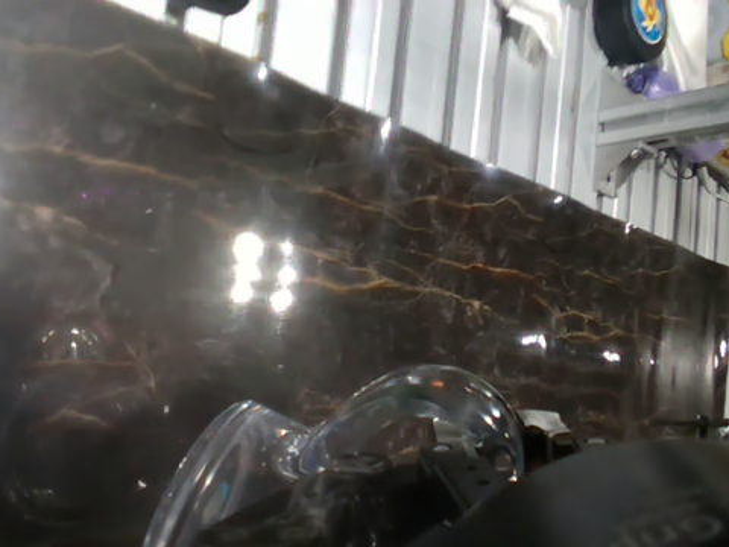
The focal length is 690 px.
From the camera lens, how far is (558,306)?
1.597 ft

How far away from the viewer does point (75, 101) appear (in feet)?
0.881

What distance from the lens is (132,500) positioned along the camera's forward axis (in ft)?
0.910

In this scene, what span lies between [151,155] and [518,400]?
0.286 m

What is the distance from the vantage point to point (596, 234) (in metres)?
0.524

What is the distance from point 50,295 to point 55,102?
7.3 centimetres

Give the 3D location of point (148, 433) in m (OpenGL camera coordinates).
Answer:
(-0.088, -0.066, -0.283)

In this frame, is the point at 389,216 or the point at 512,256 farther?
the point at 512,256

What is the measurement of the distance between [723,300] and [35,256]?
25.34 inches

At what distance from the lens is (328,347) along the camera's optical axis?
0.348 meters

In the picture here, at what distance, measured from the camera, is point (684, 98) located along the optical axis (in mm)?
483

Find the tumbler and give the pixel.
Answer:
(380, 455)

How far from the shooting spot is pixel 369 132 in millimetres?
370

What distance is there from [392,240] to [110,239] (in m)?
0.157

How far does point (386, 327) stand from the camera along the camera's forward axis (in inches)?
14.75

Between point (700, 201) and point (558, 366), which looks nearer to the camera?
point (558, 366)

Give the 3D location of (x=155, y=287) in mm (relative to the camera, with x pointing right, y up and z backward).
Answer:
(-87, -6, -287)

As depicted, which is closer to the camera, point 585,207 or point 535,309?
point 535,309
